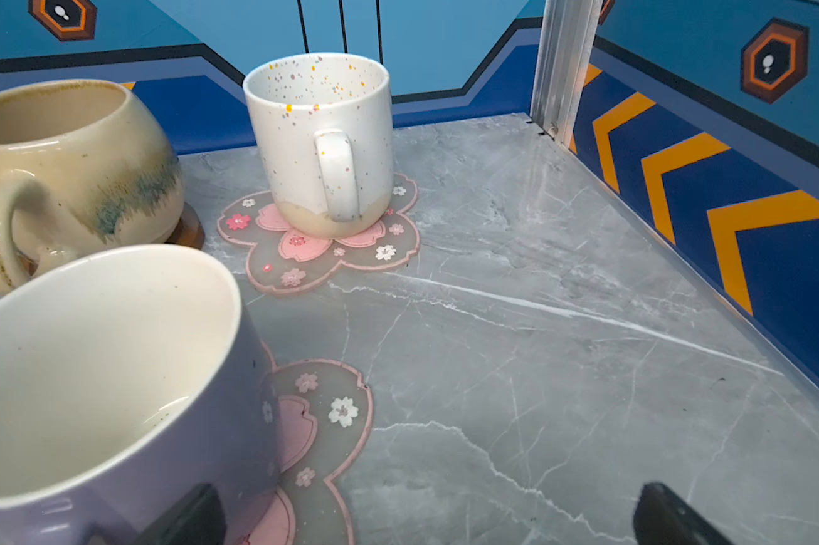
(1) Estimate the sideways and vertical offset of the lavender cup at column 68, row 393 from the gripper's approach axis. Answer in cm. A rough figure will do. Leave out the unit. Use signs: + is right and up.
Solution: -14, -3
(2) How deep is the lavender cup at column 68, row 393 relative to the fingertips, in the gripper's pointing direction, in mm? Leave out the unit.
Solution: 62
